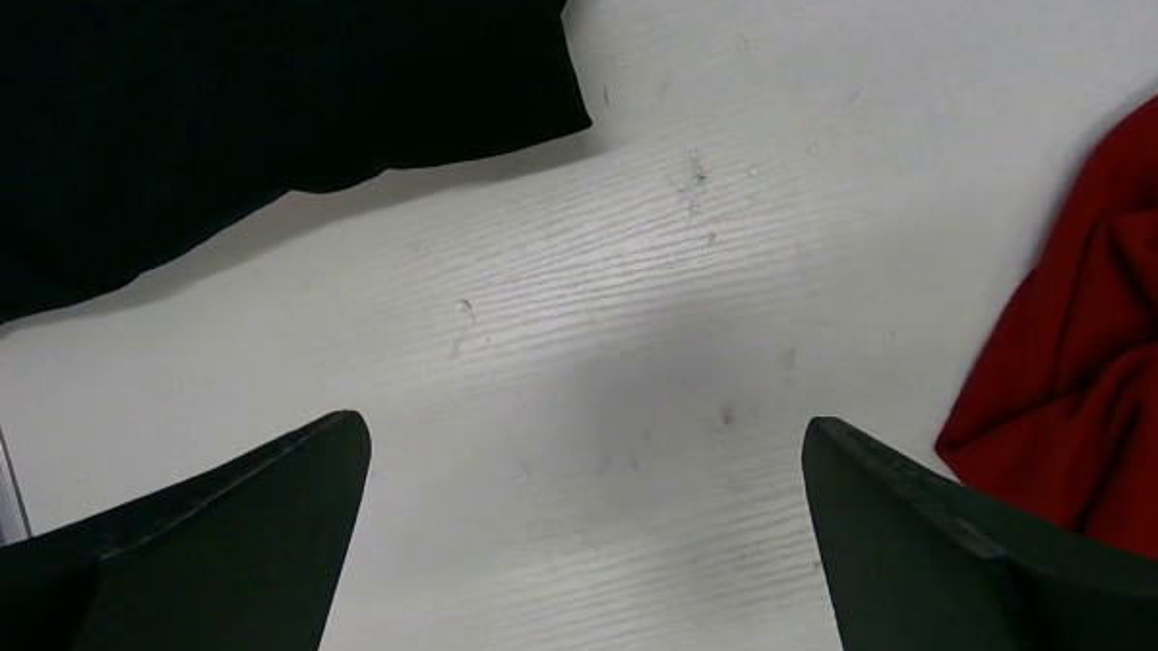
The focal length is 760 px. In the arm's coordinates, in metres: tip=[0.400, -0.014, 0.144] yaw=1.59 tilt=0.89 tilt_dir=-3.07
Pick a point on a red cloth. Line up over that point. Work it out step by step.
Red cloth: pixel (1095, 417)
Going straight down, the gripper lands at: (618, 394)
Error right in the image: about 0.152 m
Error up in the image: about -0.005 m
Image right, in the arm's axes = (cos(yaw), sin(yaw)) = (cos(1.59), sin(1.59)) = (-0.019, 1.000)
Image up, in the arm's axes = (-sin(yaw), cos(yaw)) = (-1.000, -0.019)
Move = error right * image right + error up * image up = 0.152 * (-0.019, 1.000) + (-0.005) * (-1.000, -0.019) = (0.002, 0.152) m
Goal = tip + move = (0.400, -0.014) + (0.002, 0.152) = (0.402, 0.138) m
Distance to move = sqrt(0.002^2 + 0.152^2) = 0.152 m
Lined up before moving (within 0.02 m)? 0.152 >= 0.02, so no
